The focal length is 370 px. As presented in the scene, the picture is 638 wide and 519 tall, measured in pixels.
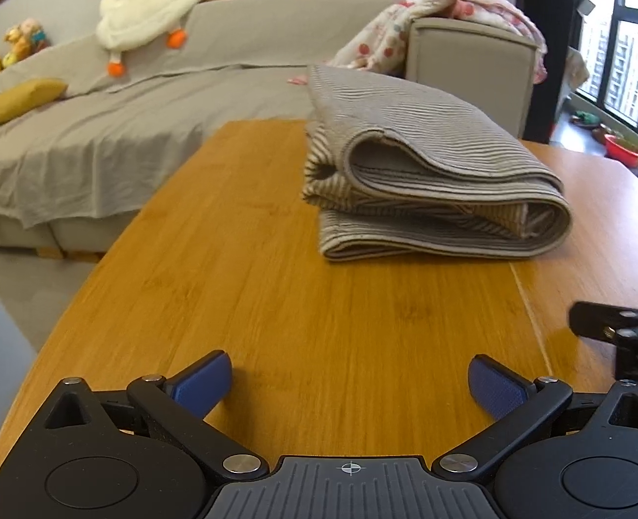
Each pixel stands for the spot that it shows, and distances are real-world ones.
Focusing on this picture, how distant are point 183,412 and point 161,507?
3.4 centimetres

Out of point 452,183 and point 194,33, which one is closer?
point 452,183

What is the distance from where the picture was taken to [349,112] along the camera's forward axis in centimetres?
20.0

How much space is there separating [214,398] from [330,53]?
1.226 m

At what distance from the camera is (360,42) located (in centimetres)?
78.4

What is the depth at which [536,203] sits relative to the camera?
0.194 metres

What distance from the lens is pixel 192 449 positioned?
0.067m

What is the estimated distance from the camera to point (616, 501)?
36 millimetres

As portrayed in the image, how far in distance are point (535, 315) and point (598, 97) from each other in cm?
360.2

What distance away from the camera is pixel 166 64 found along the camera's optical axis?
3.809 ft

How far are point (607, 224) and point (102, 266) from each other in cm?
39.8

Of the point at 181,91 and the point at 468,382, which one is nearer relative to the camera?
the point at 468,382

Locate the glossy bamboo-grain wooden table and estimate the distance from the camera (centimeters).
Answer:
(349,317), 18.1 centimeters

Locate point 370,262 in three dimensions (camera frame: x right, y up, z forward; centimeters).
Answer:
(3.0, -0.2, 21.3)

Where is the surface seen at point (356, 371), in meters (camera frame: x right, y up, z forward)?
(0.016, -0.049, 0.156)

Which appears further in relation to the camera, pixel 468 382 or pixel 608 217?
pixel 608 217

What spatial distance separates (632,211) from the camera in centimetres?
26.7

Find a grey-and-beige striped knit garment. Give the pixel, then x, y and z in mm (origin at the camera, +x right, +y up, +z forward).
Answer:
[427,174], at (57, 45, 184)

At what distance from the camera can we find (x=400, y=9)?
711 mm
